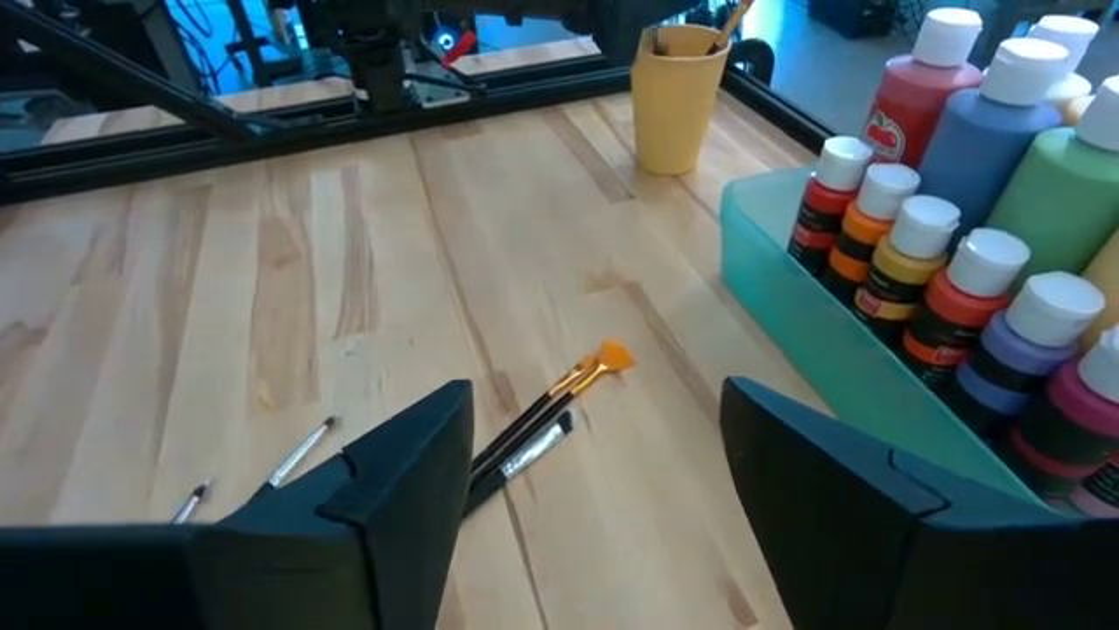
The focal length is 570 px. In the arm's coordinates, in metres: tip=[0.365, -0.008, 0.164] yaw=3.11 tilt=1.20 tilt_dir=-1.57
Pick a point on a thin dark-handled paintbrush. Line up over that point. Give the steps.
Thin dark-handled paintbrush: at (486, 487)
Going straight down, the gripper lands: below the image
Gap right in the image ≈ -0.062 m
Gap up in the image ≈ 0.086 m
Image right, in the arm's axes = (cos(yaw), sin(yaw)) = (cos(3.11), sin(3.11)) = (-1.000, 0.032)
Image up, in the arm's axes = (-sin(yaw), cos(yaw)) = (-0.032, -1.000)
Move = gap right × image right + gap up × image up = -0.062 × (-1.000, 0.032) + 0.086 × (-0.032, -1.000) = (0.059, -0.088) m
Goal = tip + move = (0.365, -0.008) + (0.059, -0.088) = (0.424, -0.096) m
Length of the move = √(0.059² + (-0.088)²) = 0.106 m
Lined up before moving (within 0.02 m)? 0.106 ≥ 0.02, so no
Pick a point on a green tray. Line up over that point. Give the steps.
Green tray: at (871, 392)
Going straight down, the gripper lands: below the image
Gap right in the image ≈ 0.132 m
Gap up in the image ≈ 0.113 m
Image right, in the arm's axes = (cos(yaw), sin(yaw)) = (cos(3.11), sin(3.11)) = (-1.000, 0.032)
Image up, in the arm's axes = (-sin(yaw), cos(yaw)) = (-0.032, -1.000)
Move = gap right × image right + gap up × image up = 0.132 × (-1.000, 0.032) + 0.113 × (-0.032, -1.000) = (-0.136, -0.109) m
Goal = tip + move = (0.365, -0.008) + (-0.136, -0.109) = (0.229, -0.117) m
Length of the move = √((-0.136)² + (-0.109)²) = 0.174 m
Lined up before moving (within 0.02 m)? 0.174 ≥ 0.02, so no
